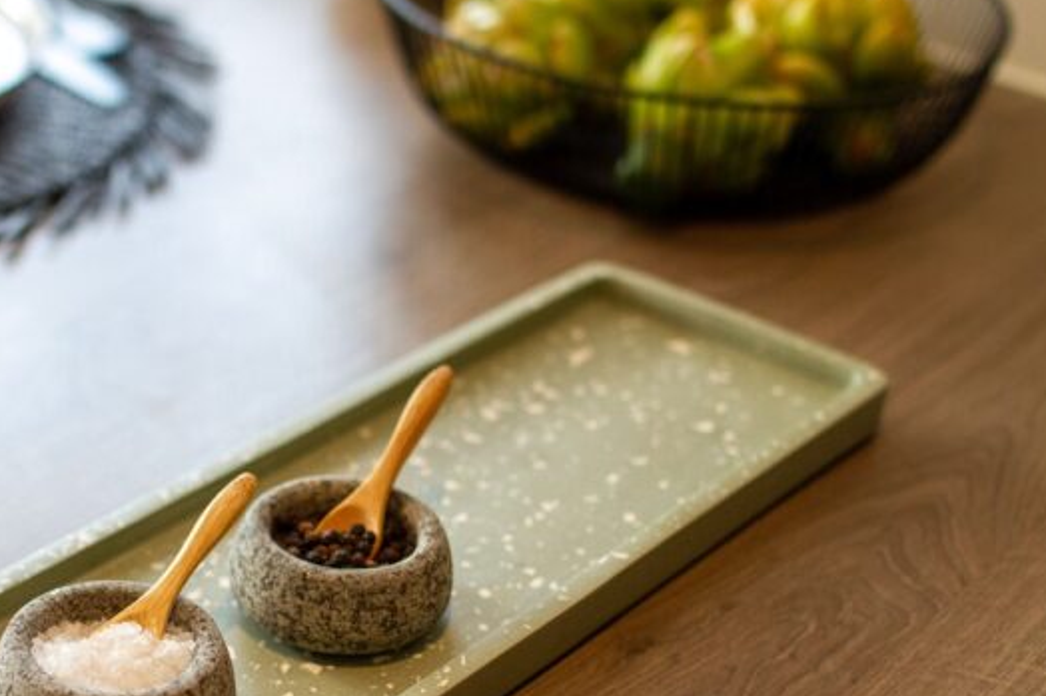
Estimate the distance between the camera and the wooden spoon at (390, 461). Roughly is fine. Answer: Around 873 mm
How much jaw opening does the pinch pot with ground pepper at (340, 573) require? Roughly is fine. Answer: Around 63 mm
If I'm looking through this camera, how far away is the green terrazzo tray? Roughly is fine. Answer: Around 911 mm
